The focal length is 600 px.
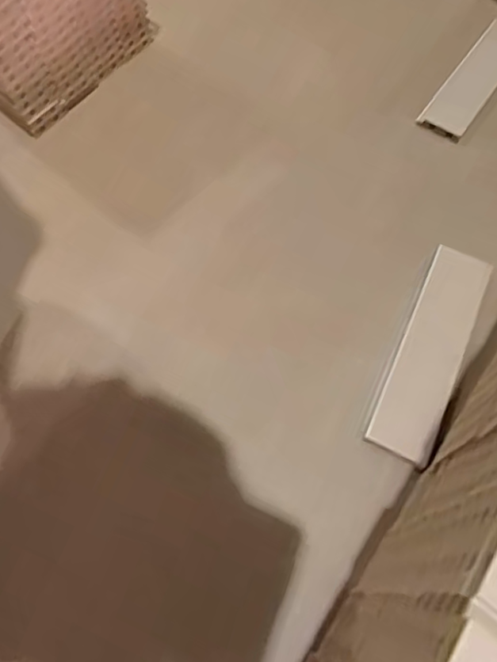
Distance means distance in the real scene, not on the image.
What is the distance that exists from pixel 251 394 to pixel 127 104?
32.5 centimetres

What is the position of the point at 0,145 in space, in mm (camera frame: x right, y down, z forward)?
(-251, -189, 565)

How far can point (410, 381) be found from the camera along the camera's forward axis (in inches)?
18.83

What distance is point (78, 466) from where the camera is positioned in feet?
1.531

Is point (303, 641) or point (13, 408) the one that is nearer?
point (303, 641)

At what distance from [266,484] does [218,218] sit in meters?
0.227

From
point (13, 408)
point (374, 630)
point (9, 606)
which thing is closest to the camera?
point (374, 630)

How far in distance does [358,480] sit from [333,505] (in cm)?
2.5

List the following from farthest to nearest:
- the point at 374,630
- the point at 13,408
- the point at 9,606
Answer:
the point at 13,408, the point at 9,606, the point at 374,630

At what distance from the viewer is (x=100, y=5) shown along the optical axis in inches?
20.24

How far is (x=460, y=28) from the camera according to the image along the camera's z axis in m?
0.768

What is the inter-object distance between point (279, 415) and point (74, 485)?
15.9cm

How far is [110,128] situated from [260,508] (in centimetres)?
37.7

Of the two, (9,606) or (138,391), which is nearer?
(9,606)

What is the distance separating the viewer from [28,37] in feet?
1.562

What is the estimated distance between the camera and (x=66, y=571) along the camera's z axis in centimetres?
43.9

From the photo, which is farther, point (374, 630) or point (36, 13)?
point (36, 13)

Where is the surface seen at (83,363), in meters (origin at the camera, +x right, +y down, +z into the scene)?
(-0.134, 0.021, 0.487)

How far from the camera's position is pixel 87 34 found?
0.529m

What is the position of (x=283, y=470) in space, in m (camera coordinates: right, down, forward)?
(0.023, 0.094, 0.460)

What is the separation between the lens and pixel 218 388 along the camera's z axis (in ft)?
1.564

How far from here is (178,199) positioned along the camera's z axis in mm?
545

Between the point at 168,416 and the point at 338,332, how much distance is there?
150 millimetres
